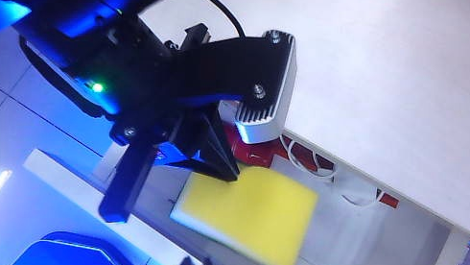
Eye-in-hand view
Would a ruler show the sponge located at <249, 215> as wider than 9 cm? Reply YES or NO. NO.
